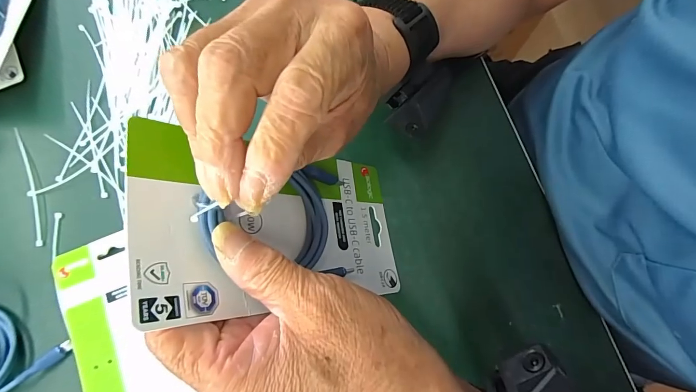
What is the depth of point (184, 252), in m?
0.212
